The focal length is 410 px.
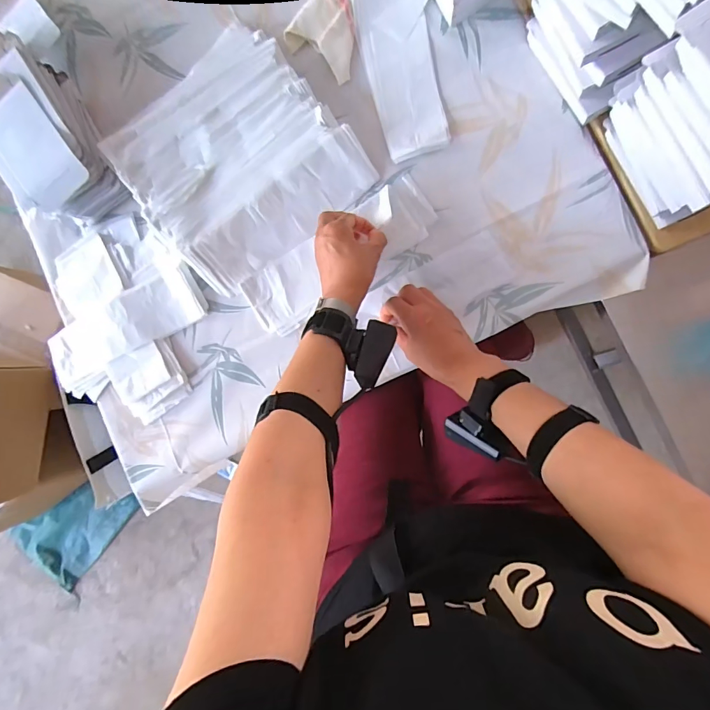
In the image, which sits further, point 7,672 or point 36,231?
point 7,672

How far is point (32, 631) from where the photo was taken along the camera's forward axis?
1257 mm

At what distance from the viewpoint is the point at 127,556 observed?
3.976 feet

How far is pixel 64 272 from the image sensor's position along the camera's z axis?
624 mm

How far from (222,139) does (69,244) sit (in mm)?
299

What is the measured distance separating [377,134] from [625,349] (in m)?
0.455

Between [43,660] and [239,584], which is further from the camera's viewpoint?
[43,660]

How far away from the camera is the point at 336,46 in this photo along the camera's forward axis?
577 mm

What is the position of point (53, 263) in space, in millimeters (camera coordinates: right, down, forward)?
(-466, -141, 639)

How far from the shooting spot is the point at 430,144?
55.4 centimetres

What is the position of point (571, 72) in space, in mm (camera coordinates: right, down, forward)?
(269, -351, 515)

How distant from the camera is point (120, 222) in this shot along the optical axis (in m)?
0.618

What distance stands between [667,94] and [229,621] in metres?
0.584

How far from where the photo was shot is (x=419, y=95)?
562 mm

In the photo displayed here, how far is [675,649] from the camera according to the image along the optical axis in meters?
0.217

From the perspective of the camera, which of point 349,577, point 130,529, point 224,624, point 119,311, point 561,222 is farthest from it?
point 130,529

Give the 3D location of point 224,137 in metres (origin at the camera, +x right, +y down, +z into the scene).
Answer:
(-0.177, -0.294, 0.559)

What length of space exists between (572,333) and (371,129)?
540 millimetres

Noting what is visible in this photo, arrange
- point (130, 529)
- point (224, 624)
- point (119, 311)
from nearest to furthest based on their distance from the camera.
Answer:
point (224, 624), point (119, 311), point (130, 529)

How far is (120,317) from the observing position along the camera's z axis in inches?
23.51

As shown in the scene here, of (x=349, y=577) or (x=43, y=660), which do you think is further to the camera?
(x=43, y=660)

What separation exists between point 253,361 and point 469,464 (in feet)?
1.061

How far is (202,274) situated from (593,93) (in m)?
0.550
